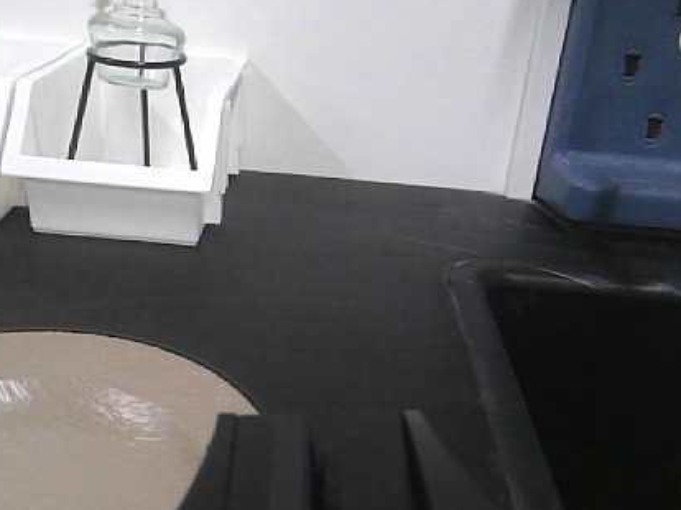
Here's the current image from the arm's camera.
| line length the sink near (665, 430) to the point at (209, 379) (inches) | 18 |
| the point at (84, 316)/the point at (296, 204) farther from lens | point at (296, 204) |
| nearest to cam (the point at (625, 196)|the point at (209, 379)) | point at (209, 379) |
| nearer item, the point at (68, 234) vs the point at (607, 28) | point at (68, 234) |
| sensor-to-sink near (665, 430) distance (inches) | 27 |
